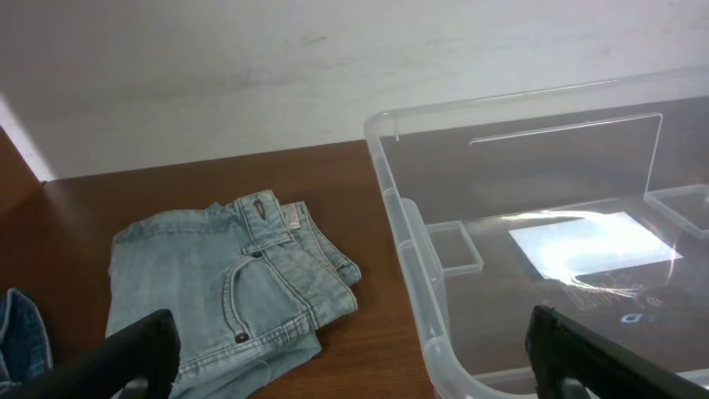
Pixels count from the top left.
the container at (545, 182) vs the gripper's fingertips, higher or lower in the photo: Higher
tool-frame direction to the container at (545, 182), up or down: Down
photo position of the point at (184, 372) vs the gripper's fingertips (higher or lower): Lower
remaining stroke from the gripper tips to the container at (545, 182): 11.0 inches
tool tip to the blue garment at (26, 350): 13.1 inches
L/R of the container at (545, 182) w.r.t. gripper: Right
